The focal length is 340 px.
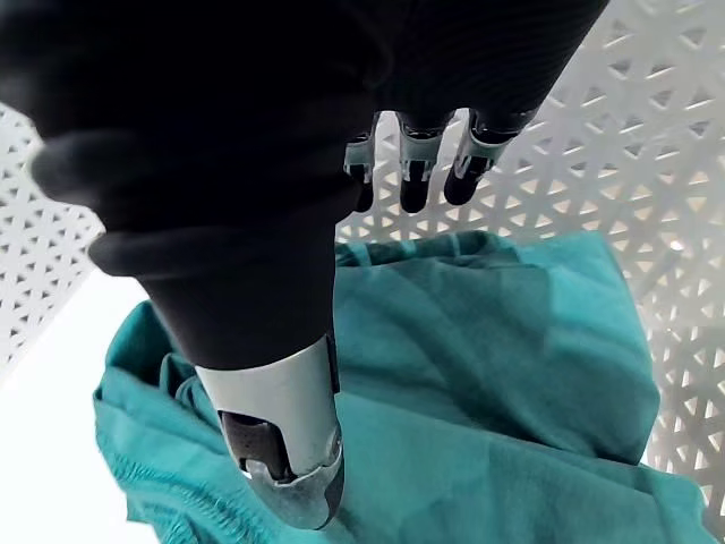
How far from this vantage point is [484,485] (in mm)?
131

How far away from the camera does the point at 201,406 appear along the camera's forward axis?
13.0cm

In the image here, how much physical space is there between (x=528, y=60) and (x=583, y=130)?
10.0 cm

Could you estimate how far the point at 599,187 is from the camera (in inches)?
6.02

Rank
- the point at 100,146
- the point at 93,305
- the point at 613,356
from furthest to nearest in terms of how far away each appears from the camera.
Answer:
1. the point at 93,305
2. the point at 613,356
3. the point at 100,146

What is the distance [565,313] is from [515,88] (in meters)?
0.103

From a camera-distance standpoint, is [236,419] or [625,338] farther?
[625,338]

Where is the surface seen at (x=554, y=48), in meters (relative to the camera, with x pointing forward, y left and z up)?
(0.066, -0.038, 0.045)

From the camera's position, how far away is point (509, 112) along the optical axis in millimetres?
88

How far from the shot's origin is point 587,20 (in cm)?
6.3

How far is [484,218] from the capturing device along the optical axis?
177 millimetres

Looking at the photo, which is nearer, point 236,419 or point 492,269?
point 236,419

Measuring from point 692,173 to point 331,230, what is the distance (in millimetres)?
153

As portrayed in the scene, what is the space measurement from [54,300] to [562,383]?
0.290m

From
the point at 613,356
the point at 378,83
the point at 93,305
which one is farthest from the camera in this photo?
the point at 93,305

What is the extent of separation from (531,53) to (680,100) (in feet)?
0.327

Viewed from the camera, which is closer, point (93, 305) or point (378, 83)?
point (378, 83)

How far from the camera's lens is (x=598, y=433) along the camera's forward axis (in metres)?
0.135

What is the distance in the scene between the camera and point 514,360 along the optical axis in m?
0.149

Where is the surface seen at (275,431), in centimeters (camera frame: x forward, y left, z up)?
(6.4, 1.5, -2.8)

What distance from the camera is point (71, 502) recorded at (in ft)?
0.614

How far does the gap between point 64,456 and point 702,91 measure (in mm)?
348

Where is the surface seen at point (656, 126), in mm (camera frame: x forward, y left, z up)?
(128, -114, 59)
